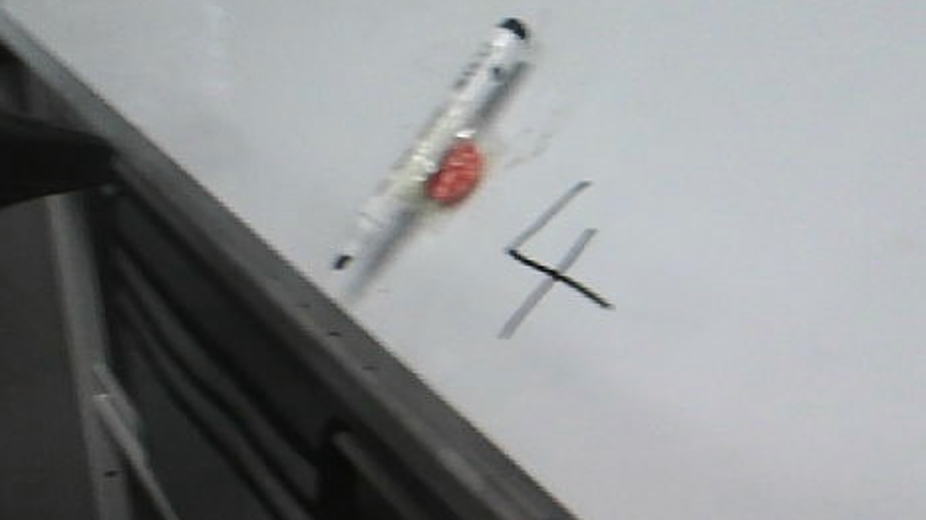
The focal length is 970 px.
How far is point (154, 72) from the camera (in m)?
0.63
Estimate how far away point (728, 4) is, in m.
0.38
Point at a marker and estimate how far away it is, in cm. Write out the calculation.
Pixel: (491, 68)
Endpoints: (353, 261), (525, 28)
Apparent size = sqrt((525 - 353)^2 + (261 - 28)^2) = 290 px
Actual size: about 12.9 cm
Depth = focal length * actual size / apparent size = 970 * 12.9 / 290 = 43.1 cm
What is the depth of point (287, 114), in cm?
51.7
